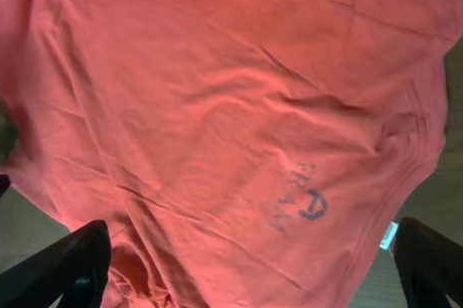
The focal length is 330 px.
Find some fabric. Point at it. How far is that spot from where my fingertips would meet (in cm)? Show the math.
Where the fingertips would meet: at (248, 245), depth ≈ 9.5 cm
Fabric: at (222, 95), depth ≈ 40.2 cm
Forward = object depth - fingertip depth = 40.2 - 9.5 = 30.7 cm
Right of the fingertips ≈ -3.3 cm
Down from the fingertips ≈ -7.2 cm
Distance = √(forward² + right² + down²) = √(30.7² + (-3.3)² + (-7.2)²) = 31.7 cm
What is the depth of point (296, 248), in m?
0.388
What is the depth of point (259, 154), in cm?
39.4
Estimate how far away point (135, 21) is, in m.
0.428
